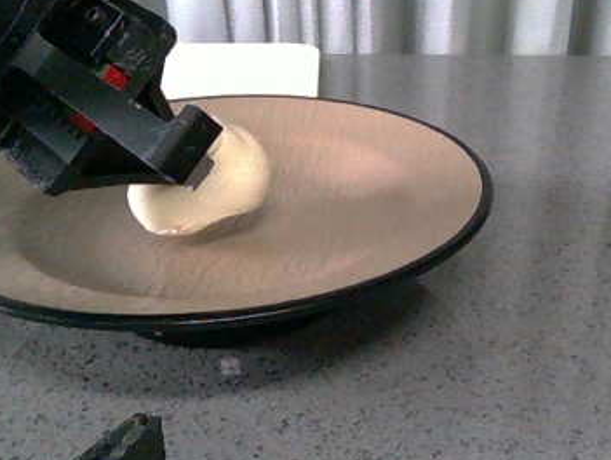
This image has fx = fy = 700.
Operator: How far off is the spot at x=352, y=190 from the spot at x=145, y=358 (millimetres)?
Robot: 125
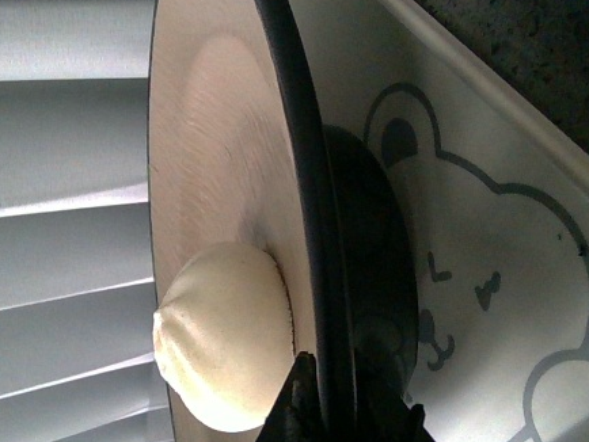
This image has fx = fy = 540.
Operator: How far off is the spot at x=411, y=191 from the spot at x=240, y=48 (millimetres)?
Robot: 67
